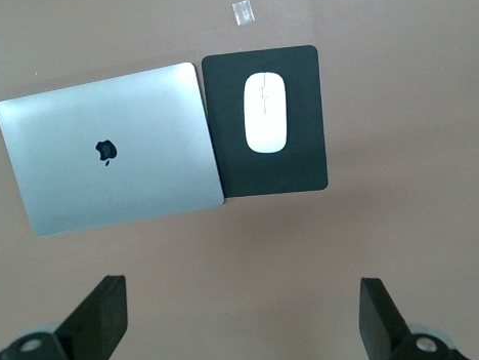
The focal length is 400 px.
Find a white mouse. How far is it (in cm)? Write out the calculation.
Location: (264, 95)
Opposite edges: (265, 73), (265, 152)
Size in pixels = 152 - 73 = 79 px
Actual size: about 11.1 cm
Distance from the camera = focal length * actual size / size in pixels = 400 * 11.1 / 79 = 56.2 cm
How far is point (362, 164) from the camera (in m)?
0.57
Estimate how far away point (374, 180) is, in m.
0.57
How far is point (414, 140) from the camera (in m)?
0.56
